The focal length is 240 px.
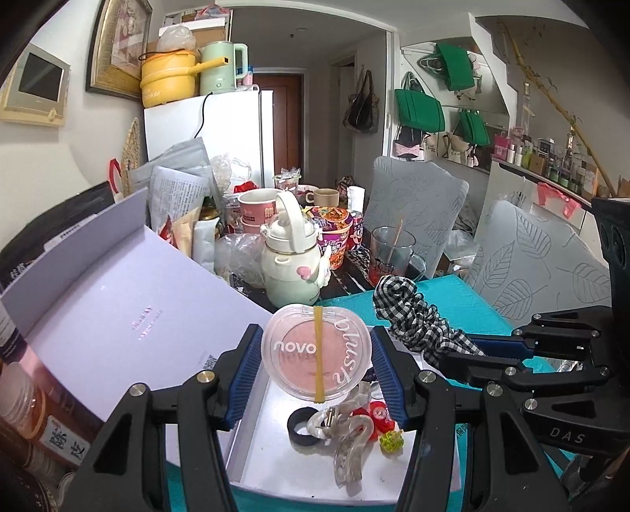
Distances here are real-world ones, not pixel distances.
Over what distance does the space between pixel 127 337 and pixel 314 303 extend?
1.018 feet

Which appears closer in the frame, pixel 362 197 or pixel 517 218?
pixel 517 218

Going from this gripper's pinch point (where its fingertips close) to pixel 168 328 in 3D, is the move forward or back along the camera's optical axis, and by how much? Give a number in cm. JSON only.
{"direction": "forward", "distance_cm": 7.6}

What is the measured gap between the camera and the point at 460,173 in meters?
1.816

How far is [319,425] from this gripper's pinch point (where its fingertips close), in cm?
15.3

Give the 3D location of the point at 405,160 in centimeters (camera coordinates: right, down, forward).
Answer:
(74.6, -86.4, 173.2)

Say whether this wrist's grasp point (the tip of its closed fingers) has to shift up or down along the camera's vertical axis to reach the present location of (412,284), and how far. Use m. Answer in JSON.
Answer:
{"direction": "up", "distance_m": 0.023}

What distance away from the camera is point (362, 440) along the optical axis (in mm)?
194

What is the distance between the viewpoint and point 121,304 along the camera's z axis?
18.3 centimetres

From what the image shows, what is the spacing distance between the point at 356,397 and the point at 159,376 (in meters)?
0.203

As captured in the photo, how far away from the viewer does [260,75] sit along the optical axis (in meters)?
2.773

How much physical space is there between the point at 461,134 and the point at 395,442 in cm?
254.4

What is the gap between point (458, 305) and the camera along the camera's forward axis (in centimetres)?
39.6

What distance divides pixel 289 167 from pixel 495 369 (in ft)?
13.486

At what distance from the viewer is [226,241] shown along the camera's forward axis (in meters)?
0.352

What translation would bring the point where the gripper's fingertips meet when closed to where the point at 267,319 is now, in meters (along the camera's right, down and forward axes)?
(-0.059, 0.034, 0.174)

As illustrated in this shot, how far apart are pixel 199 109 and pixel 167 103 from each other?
0.134 metres

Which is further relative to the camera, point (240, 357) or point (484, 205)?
point (484, 205)

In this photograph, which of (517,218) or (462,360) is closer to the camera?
(462,360)

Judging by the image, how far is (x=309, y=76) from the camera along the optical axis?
111.99 inches

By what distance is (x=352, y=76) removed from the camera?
2096 millimetres

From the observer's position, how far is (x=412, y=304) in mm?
136

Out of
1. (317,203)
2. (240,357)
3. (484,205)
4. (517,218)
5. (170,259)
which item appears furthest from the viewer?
(484,205)

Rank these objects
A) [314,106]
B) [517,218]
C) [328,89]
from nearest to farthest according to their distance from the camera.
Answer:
[517,218] → [328,89] → [314,106]

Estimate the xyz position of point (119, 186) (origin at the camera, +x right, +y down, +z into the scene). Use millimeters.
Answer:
(-410, -169, 367)

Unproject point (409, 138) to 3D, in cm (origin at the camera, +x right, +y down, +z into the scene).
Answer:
(77.4, -103.3, 164.1)

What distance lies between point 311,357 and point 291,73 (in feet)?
13.322
